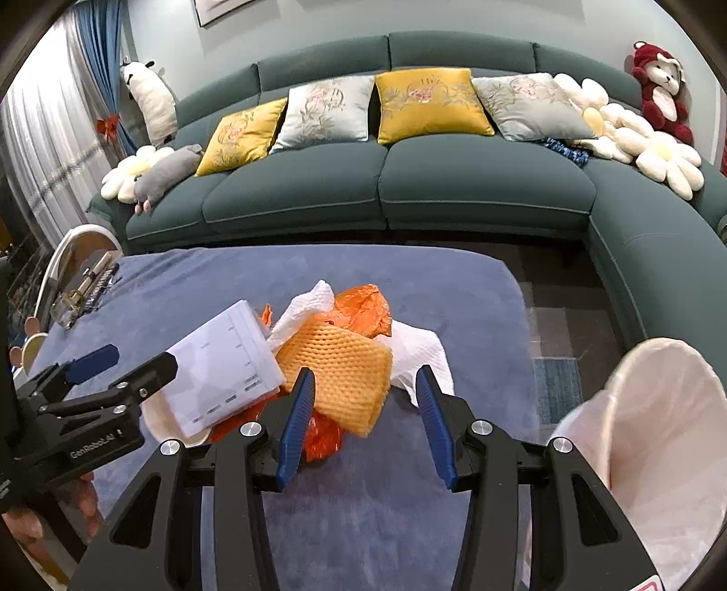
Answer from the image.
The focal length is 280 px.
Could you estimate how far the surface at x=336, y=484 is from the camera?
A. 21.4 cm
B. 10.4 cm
A. 21.4 cm
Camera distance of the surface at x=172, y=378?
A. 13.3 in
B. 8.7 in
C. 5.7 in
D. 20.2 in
C. 5.7 in
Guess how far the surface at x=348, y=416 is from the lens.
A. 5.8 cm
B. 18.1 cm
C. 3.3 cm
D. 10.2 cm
B. 18.1 cm
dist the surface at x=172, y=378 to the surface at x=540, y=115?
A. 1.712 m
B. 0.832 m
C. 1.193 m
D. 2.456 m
C. 1.193 m
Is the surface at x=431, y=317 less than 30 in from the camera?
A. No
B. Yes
B. Yes
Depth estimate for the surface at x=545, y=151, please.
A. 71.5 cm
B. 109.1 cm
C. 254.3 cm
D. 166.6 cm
A. 71.5 cm
